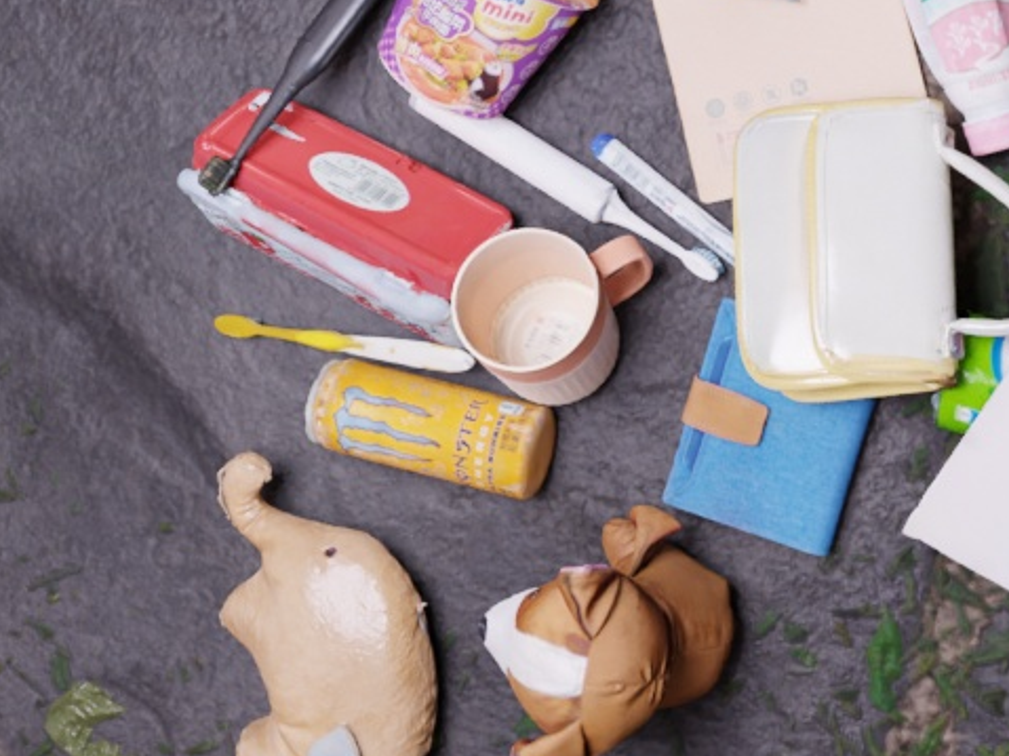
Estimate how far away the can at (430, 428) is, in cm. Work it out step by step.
Edges: (308, 395), (553, 458)
Physical span ≈ 15.5 cm
Span in pixels = sqrt((553 - 308)^2 + (458 - 395)^2) = 253 px
Focal length ≈ 1930 px
Depth = focal length * physical span / span in pixels = 1930 * 15.5 / 253 = 118.2 cm
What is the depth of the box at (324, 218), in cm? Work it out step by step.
Edges: (195, 138), (459, 271)
Physical span ≈ 18.2 cm
Span in pixels = sqrt((459 - 195)^2 + (271 - 138)^2) = 296 px
Depth = focal length * physical span / span in pixels = 1930 * 18.2 / 296 = 118.7 cm
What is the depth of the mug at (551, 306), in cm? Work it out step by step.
Edges: (455, 277), (651, 276)
Physical span ≈ 11.4 cm
Span in pixels = sqrt((651 - 455)^2 + (277 - 276)^2) = 196 px
Depth = focal length * physical span / span in pixels = 1930 * 11.4 / 196 = 112.3 cm
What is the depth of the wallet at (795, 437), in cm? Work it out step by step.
Edges: (729, 299), (666, 505)
Physical span ≈ 12.6 cm
Span in pixels = sqrt((729 - 666)^2 + (505 - 299)^2) = 215 px
Depth = focal length * physical span / span in pixels = 1930 * 12.6 / 215 = 113.1 cm
